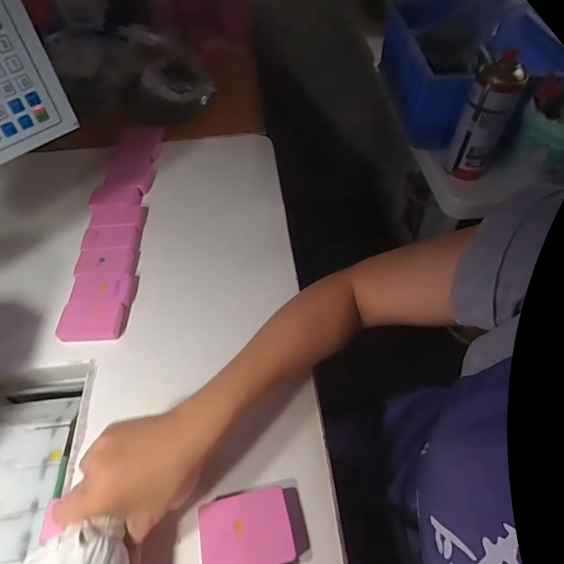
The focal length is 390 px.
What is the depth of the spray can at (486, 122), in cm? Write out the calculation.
Endpoints: (515, 50), (455, 177)
Real size ~ 19.5 cm
Size in the image = sqrt((515 - 455)**2 + (177 - 50)**2) = 140 px
Depth = focal length * real size / size in the image = 390 * 19.5 / 140 = 54.3 cm
